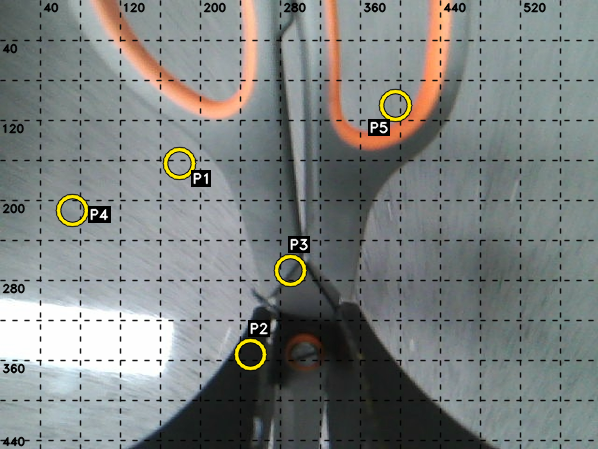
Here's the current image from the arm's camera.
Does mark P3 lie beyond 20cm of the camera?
no

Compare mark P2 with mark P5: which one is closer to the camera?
mark P2

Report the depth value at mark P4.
about 28.1cm

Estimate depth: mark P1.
about 29.0cm

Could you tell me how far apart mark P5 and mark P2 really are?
about 25.3cm

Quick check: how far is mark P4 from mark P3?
about 22.7cm

